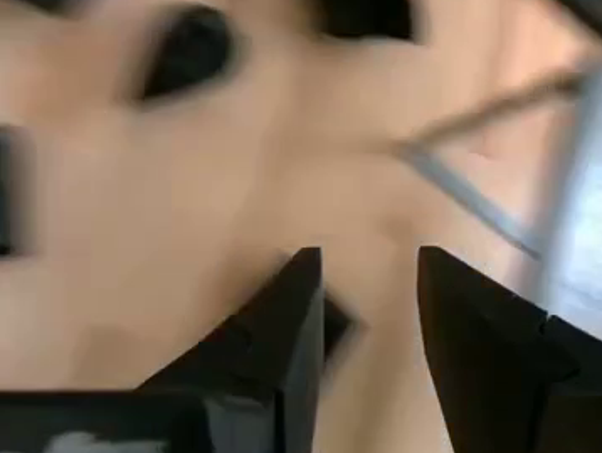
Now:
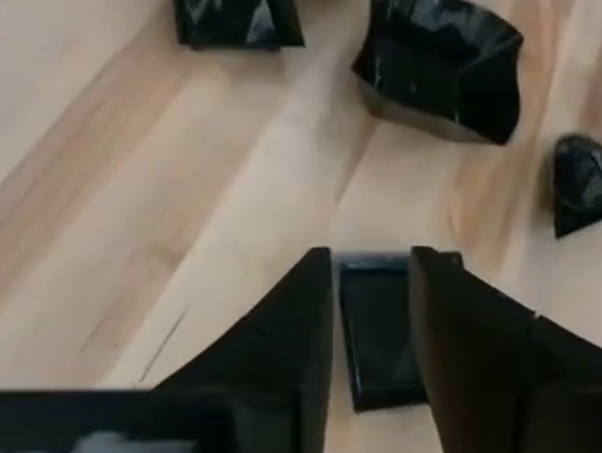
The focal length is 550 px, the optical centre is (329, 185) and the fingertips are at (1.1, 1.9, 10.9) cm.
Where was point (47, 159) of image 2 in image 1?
out of view
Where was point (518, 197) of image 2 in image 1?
[101, 65]
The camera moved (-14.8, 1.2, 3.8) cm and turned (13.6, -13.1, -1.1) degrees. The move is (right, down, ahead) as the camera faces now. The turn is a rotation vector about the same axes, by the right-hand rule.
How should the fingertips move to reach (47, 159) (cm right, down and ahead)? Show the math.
Match in image 1: out of view, so can't triangulate
Depth by eye ≈ 22.5 cm
Right of the camera = (x − centre x) × depth / focal length = (47 − 329) × 22.5 / 550 = -11.5 cm
Down from the camera = (y − centre y) × depth / focal length = (159 − 185) × 22.5 / 550 = -1.1 cm
From the fingertips = (right, down, depth) − fingertips = (-11.5, -1.1, 22.5) − (1.1, 1.9, 10.9) = (-12.6, -3.0, 11.6) cm
Would closing now pinch that exact spot? no
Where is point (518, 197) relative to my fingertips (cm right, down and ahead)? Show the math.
Match in image 1: (101, 65)
Lens distortion: small
With the camera's turn undone = (101, 65) rotated by (-13.6, 13.1, 1.1) degrees = (243, 198)
Parallax in x = 243 − 518 = -275 px
Pixels from centre = 243 − 329 = -86 px
Depth = (focal length × move right − pixels from centre × move ahead) / parallax = (550 × (-14.8) − (-86) × 3.8) / (-275) = (-8140 − (-326.8)) / (-275) = -7813.2 / (-275) = 28.4 cm
Right of the camera = (x − centre x) × depth / focal length = (518 − 329) × 28.4 / 550 = 9.8 cm
Down from the camera = (y − centre y) × depth / focal length = (197 − 185) × 28.4 / 550 = 0.6 cm
From the fingertips = (right, down, depth) − fingertips = (9.8, 0.6, 28.4) − (1.1, 1.9, 10.9) = (8.7, -1.3, 17.5) cm
Would closing now pinch that exact spot? no
